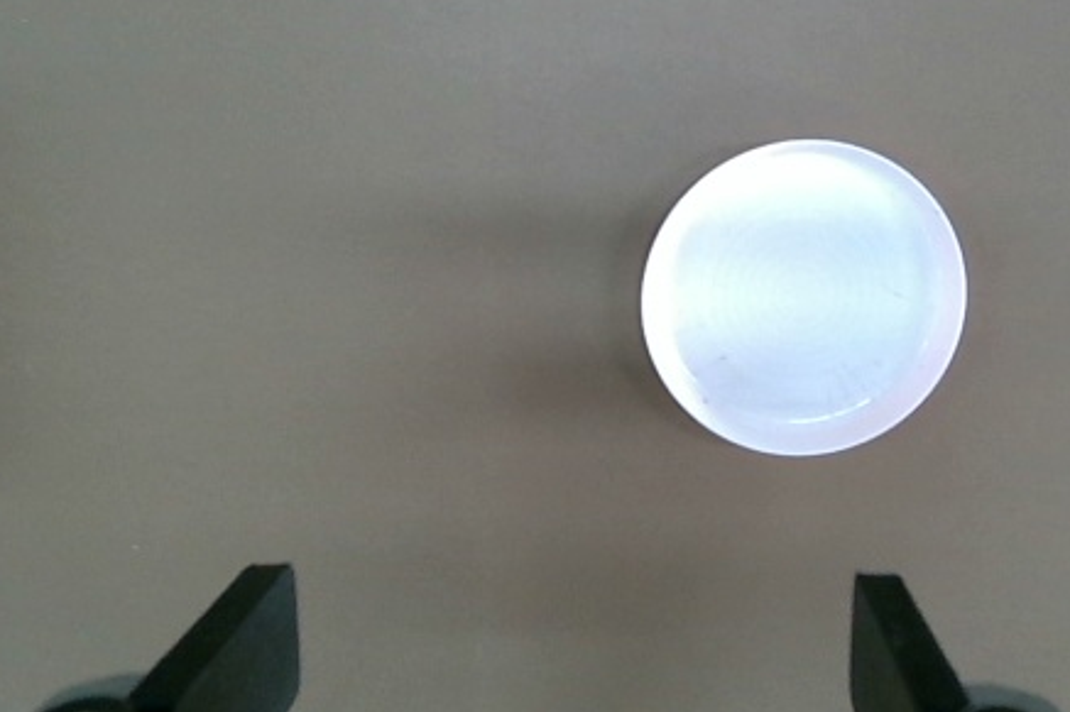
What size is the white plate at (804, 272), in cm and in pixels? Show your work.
True span ≈ 18.8 cm
Edge pixels: (642, 297), (965, 297)
Span in pixels = 965 - 642 = 323 px
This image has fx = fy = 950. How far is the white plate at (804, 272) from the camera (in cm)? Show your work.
Depth = focal length · true span / span in pixels = 950 · 18.8 / 323 = 55.3 cm
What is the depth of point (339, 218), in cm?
54.7
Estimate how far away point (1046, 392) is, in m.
0.574
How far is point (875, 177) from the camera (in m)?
0.536
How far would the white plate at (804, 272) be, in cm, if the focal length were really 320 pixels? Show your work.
Depth = focal length · true span / span in pixels = 320 · 18.8 / 323 = 18.6 cm
